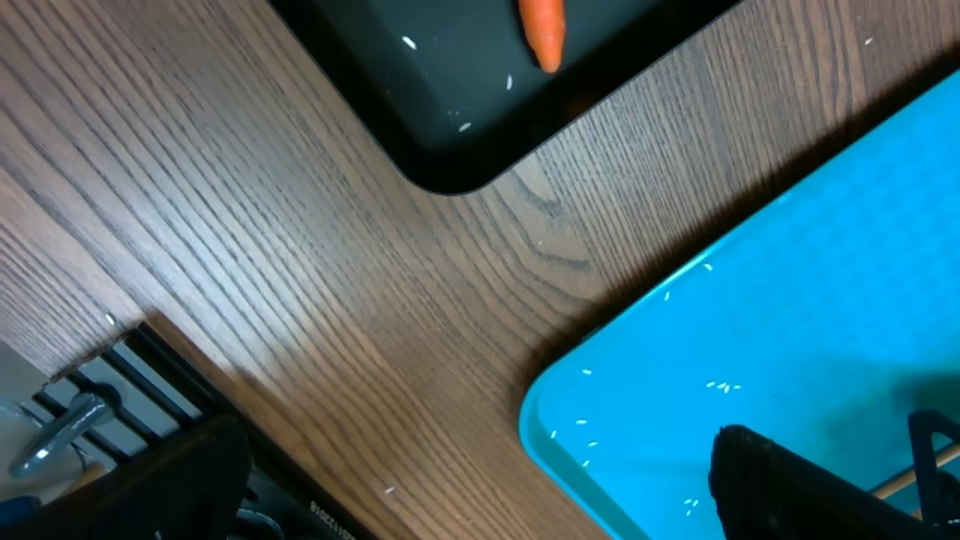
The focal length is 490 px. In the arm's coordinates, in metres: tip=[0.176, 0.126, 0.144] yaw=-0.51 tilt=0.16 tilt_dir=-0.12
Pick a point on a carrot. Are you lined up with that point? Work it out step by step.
Carrot: pixel (548, 24)
Where the gripper would land: (432, 218)
Gap right in the image ≈ 0.047 m
Gap up in the image ≈ 0.084 m
Image right, in the arm's axes = (cos(yaw), sin(yaw)) = (cos(-0.51), sin(-0.51)) = (0.873, -0.488)
Image up, in the arm's axes = (-sin(yaw), cos(yaw)) = (0.488, 0.873)
Move = gap right · image right + gap up · image up = 0.047 · (0.873, -0.488) + 0.084 · (0.488, 0.873) = (0.082, 0.050) m
New position = tip + move = (0.176, 0.126) + (0.082, 0.050) = (0.258, 0.176) m
Length of the move = √(0.082² + 0.050²) = 0.096 m
Lined up (within 0.02 m)? 0.096 ≥ 0.02, so no
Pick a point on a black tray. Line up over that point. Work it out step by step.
Black tray: pixel (425, 90)
Where the gripper would land: (432, 218)
Gap right in the image ≈ -0.002 m
Gap up in the image ≈ 0.059 m
Image right, in the arm's axes = (cos(yaw), sin(yaw)) = (cos(-0.51), sin(-0.51)) = (0.873, -0.488)
Image up, in the arm's axes = (-sin(yaw), cos(yaw)) = (0.488, 0.873)
Move = gap right · image right + gap up · image up = -0.002 · (0.873, -0.488) + 0.059 · (0.488, 0.873) = (0.027, 0.052) m
New position = tip + move = (0.176, 0.126) + (0.027, 0.052) = (0.203, 0.178) m
Length of the move = √(0.027² + 0.052²) = 0.059 m
Lined up to begin with (within 0.02 m)? 0.059 ≥ 0.02, so no
